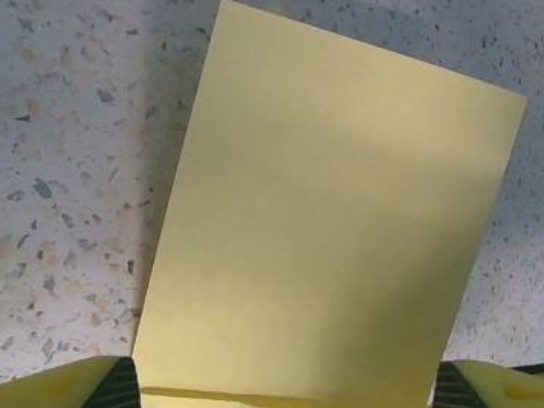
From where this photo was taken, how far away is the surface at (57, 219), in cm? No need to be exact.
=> about 14 cm
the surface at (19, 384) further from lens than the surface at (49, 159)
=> no
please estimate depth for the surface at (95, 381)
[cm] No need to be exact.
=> about 8 cm
